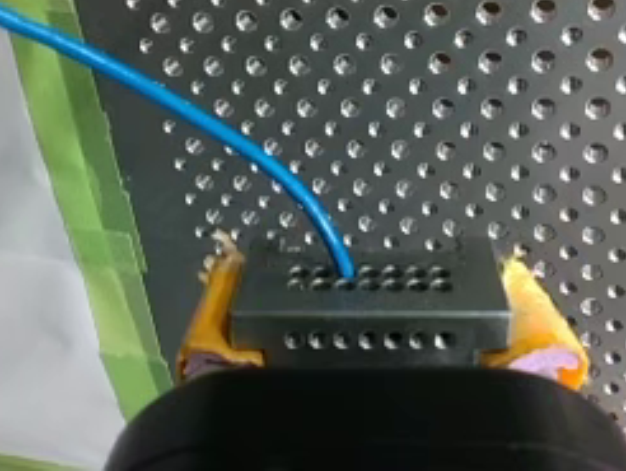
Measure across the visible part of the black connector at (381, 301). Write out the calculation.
True size ≈ 4.1 cm
Edge pixels: (232, 301), (505, 301)
Apparent size = 505 − 232 = 273 px
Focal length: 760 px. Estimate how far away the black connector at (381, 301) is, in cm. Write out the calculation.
Distance = focal length × true size / apparent size = 760 × 4.1 / 273 = 11.4 cm
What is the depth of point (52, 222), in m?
0.416
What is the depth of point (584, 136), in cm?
30.7
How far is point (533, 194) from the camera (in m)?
0.327
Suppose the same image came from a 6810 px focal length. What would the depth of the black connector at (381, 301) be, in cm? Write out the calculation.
Distance = focal length × true size / apparent size = 6810 × 4.1 / 273 = 102.3 cm
